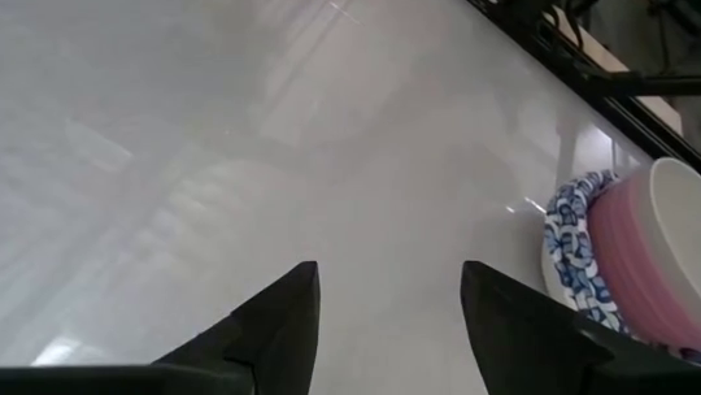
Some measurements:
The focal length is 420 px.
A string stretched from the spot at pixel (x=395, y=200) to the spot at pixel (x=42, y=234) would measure twenty-two centimetres.
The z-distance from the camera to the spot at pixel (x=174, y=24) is thirty-one centimetres.
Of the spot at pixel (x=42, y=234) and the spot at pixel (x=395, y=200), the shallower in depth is the spot at pixel (x=42, y=234).
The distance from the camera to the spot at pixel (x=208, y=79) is thirty centimetres.
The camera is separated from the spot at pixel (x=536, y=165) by forty-five centimetres.
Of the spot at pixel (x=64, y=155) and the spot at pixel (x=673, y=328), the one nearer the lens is the spot at pixel (x=64, y=155).
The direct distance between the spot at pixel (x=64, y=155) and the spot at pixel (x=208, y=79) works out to eleven centimetres.
